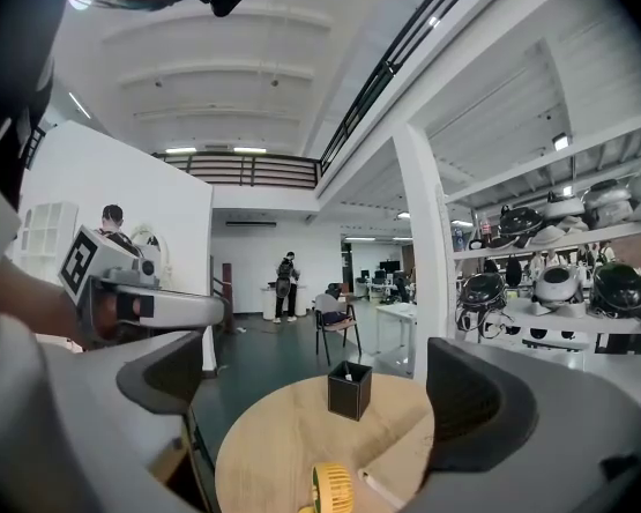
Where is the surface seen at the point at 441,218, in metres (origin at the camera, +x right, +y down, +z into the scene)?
(0.940, -0.286, 1.205)

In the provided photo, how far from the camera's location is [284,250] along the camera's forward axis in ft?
14.592

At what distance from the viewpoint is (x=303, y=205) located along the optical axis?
3506mm

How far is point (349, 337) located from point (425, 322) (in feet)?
6.081

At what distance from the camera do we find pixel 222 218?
3.992 metres

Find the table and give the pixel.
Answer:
[270, 450]

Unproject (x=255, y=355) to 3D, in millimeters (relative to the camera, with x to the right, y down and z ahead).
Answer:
(-854, 1339, 2080)

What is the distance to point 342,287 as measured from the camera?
451.2 centimetres

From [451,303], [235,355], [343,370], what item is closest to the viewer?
[343,370]

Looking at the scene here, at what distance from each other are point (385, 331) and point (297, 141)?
6.440 meters

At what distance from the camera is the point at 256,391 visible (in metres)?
1.339

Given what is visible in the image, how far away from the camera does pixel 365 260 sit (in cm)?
525.2

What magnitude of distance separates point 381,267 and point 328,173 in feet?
11.276

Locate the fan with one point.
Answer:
(329, 498)

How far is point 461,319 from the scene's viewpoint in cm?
100.3

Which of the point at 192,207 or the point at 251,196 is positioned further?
the point at 251,196

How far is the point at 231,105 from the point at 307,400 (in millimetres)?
6755

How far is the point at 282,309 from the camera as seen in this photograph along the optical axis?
396.3 centimetres

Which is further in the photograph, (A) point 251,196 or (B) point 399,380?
(A) point 251,196
